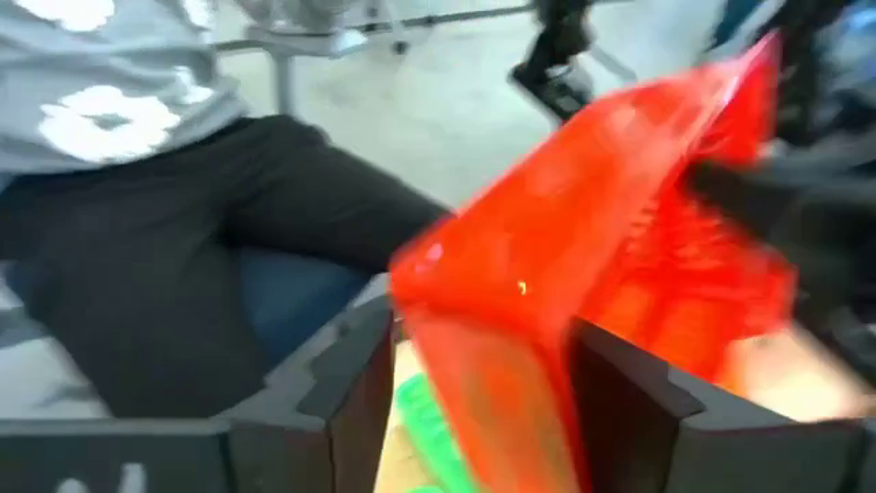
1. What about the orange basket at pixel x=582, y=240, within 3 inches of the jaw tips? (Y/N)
Y
